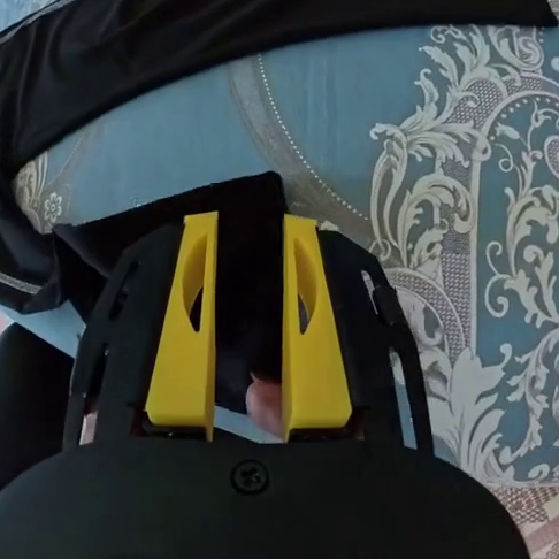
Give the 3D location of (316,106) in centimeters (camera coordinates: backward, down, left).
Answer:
(-21.3, -12.4, -3.0)

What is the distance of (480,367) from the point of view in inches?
7.31

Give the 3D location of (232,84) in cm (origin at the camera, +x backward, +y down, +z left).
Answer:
(-23.1, -15.8, 3.6)

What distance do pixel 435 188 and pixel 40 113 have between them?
1.469 ft

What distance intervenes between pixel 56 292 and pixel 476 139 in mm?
369

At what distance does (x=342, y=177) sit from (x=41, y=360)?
41.5 centimetres

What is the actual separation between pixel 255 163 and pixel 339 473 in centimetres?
21.4

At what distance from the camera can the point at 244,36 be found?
22.1 centimetres

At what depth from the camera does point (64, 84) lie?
28.9cm

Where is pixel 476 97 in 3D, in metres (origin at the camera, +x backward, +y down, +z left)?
(-0.179, -0.119, -0.141)

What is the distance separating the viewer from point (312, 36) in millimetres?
208

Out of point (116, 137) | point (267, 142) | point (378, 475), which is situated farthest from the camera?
point (116, 137)

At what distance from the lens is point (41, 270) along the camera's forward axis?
281 millimetres

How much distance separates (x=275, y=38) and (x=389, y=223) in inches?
6.82

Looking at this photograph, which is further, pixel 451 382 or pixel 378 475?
pixel 451 382

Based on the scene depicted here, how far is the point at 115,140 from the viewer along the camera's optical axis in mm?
271

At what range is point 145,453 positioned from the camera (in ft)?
0.17

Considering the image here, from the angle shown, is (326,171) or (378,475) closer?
(378,475)

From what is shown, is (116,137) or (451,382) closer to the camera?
(451,382)

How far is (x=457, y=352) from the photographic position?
19.0 centimetres

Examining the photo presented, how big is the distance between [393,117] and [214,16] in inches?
7.49

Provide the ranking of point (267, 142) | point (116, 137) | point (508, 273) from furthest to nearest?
point (116, 137) > point (267, 142) > point (508, 273)

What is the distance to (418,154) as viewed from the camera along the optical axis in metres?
0.20
